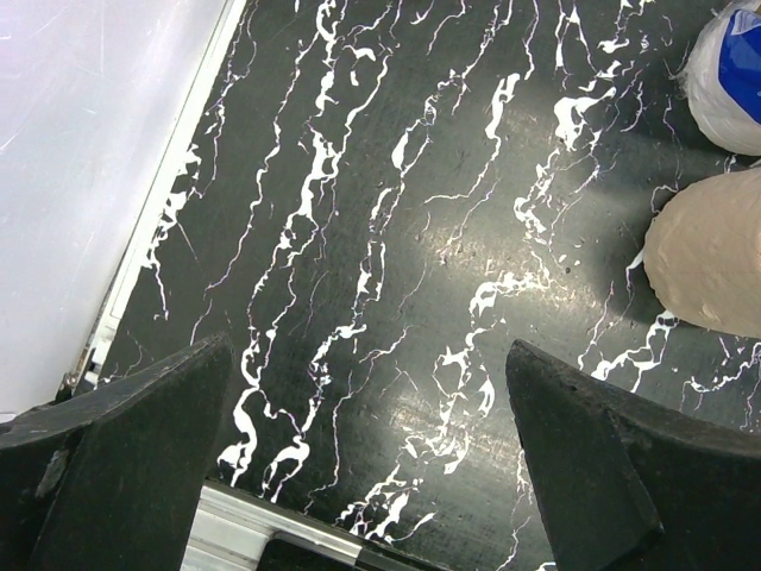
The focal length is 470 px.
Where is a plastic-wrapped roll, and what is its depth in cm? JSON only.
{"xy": [702, 255], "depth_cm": 29.0}
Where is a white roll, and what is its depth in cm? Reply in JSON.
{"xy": [722, 119], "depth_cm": 31.6}
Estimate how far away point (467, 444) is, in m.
0.35
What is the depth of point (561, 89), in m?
0.35
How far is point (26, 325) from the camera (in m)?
0.31
